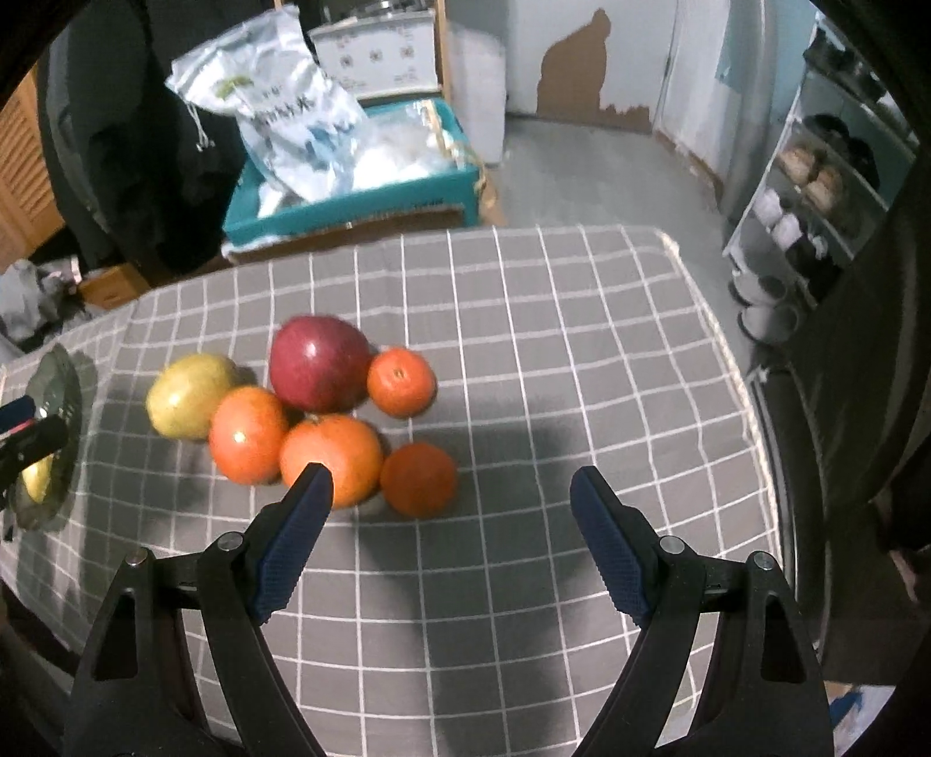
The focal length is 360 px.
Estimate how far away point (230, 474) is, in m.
0.191
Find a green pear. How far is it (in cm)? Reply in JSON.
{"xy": [182, 400], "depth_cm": 19.5}
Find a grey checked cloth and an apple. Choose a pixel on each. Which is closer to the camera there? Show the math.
Grey checked cloth: pixel (466, 632), depth ≈ 17.5 cm
Apple: pixel (321, 358), depth ≈ 19.9 cm
Compare the depths: 17.5 < 19.9
Closer: grey checked cloth
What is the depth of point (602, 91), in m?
1.069
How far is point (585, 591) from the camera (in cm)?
18.2
